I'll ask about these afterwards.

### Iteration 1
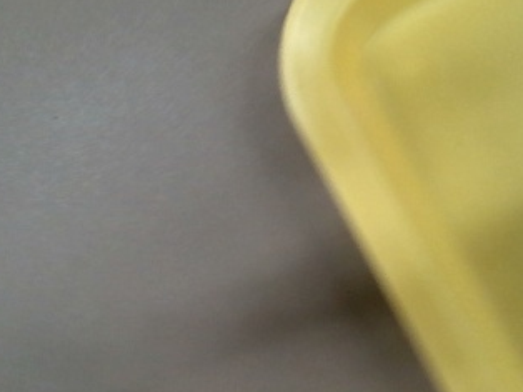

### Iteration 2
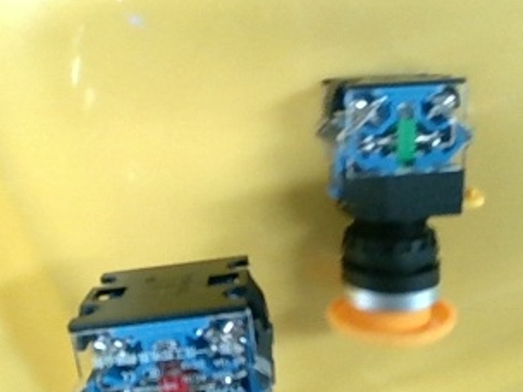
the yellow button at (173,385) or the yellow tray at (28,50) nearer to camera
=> The yellow button.
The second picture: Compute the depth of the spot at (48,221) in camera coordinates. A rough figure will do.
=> About 20 centimetres.
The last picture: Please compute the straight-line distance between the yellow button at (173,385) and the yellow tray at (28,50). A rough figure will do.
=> About 11 centimetres.
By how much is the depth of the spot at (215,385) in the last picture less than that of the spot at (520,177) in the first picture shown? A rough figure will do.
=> 9 centimetres.
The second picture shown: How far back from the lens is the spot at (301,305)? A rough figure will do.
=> About 22 centimetres.
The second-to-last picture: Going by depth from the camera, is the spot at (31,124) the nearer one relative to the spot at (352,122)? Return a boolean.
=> False
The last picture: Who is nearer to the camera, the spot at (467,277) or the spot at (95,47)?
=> The spot at (95,47).
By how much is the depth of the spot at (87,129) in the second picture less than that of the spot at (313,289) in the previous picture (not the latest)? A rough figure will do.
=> 3 centimetres.
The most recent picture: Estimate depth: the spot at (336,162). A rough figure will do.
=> About 19 centimetres.
